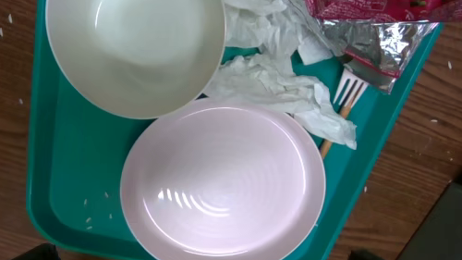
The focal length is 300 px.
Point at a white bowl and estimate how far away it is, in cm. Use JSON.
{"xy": [136, 36], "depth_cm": 23.8}
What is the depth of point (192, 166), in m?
0.281
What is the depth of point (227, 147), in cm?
27.5
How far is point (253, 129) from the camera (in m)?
0.268
